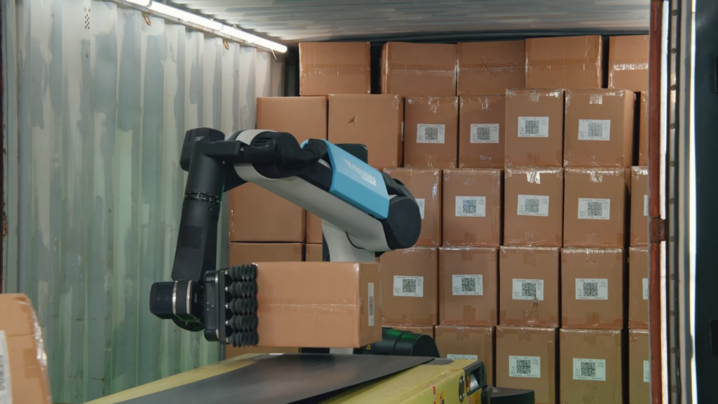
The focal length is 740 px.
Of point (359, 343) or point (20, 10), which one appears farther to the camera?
point (20, 10)

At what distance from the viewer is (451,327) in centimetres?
435

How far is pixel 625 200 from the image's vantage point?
13.9 ft

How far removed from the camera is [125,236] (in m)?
3.89

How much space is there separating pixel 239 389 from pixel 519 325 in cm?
263

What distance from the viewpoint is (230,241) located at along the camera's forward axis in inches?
183

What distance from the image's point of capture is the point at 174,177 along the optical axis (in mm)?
4238

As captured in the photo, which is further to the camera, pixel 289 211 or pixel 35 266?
pixel 289 211

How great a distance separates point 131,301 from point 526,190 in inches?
90.7

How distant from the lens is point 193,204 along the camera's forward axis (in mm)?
2182

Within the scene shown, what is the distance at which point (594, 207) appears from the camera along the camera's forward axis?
424 cm

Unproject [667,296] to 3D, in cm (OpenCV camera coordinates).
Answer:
(73, 22, 175)

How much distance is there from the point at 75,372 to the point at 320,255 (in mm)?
1603

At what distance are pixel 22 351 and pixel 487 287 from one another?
3.55 metres

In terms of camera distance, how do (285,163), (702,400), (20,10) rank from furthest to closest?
(20,10)
(285,163)
(702,400)

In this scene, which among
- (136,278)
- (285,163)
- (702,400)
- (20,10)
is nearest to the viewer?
(702,400)

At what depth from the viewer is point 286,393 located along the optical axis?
6.24ft

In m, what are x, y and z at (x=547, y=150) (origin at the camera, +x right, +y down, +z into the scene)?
(1.10, -0.30, 4.29)

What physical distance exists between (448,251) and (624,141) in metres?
1.20

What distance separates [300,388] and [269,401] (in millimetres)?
165

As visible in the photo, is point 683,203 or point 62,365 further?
point 62,365

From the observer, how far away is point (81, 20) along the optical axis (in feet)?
11.9

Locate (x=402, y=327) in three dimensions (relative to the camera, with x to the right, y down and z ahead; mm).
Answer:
(258, 748, 4398)
